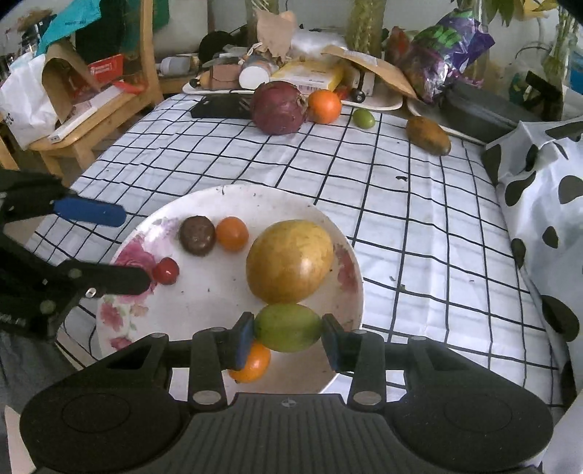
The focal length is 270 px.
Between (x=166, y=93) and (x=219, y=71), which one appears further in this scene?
(x=166, y=93)

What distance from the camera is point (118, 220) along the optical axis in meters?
0.18

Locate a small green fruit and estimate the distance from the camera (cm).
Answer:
(363, 117), 34.4 cm

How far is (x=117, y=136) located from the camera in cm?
67.6

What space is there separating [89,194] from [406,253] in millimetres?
400

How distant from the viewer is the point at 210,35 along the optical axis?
701 millimetres

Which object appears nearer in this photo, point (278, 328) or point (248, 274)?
point (278, 328)

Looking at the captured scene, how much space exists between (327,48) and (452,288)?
0.41m

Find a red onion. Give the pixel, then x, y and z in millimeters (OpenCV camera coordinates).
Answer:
[278,108], at (-13, -177, 299)

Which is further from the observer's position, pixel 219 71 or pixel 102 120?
pixel 102 120

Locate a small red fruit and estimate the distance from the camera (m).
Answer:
(166, 271), 0.205 m

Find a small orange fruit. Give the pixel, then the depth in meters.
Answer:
[232,233], 0.219 meters

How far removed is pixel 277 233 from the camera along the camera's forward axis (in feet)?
0.60

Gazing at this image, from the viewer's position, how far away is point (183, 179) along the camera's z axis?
0.990 ft

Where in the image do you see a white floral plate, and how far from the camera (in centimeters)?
[218,302], 20.5 centimeters

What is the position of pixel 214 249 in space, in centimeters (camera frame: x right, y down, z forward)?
(-6.4, -0.4, 23.2)

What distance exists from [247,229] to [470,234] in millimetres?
227

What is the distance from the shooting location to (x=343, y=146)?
0.33 metres

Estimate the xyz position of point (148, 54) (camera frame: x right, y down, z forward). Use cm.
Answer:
(-46.3, -65.8, 63.0)

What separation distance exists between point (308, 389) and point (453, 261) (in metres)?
0.18

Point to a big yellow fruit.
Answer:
(289, 262)

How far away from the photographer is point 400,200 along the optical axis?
0.27 metres

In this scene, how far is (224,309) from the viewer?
202 millimetres
